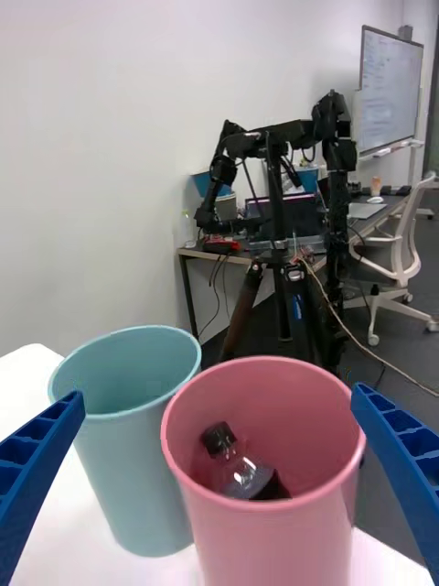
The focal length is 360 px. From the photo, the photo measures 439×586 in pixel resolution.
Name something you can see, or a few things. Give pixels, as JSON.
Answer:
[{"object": "pink bin", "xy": [264, 458]}]

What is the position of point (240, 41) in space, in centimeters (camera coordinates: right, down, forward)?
(13.6, -147.3, 205.2)

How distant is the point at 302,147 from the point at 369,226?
1370mm

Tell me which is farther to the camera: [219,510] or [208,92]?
[208,92]

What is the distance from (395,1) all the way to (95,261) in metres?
4.239

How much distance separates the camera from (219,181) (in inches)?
36.96

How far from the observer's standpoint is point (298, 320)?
0.824m

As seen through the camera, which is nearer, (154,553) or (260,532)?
(260,532)

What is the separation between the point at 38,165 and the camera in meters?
1.364

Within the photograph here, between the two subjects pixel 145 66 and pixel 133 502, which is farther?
pixel 145 66

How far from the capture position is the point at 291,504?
22.3cm

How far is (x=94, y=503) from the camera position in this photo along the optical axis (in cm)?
48.6

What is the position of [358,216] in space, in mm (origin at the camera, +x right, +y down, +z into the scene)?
(831, -464, 2085)

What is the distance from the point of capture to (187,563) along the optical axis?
1.320ft

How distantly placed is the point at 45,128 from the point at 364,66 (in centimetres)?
248.2

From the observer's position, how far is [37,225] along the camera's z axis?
55.37 inches

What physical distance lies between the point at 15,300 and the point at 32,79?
2.703 ft

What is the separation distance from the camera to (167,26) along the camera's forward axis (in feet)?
5.478
